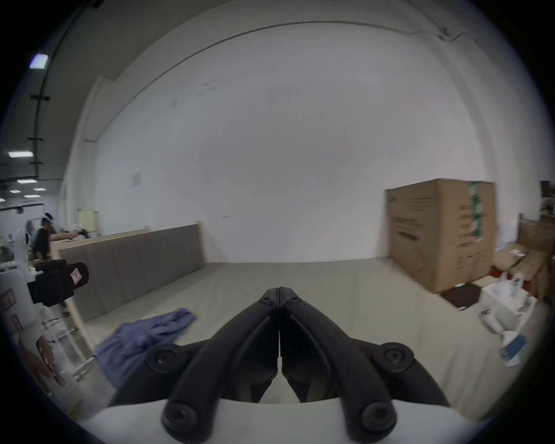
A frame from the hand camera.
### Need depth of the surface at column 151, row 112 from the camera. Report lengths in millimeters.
Approximately 1534 mm.

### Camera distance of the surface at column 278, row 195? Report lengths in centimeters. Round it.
Roughly 122 cm from the viewpoint.

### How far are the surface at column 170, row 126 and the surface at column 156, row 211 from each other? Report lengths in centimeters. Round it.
About 102 cm apart.

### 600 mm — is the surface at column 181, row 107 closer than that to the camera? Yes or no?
No.

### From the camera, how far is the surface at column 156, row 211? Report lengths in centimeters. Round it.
About 159 cm.

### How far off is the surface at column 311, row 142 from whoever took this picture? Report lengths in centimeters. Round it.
Roughly 111 cm.

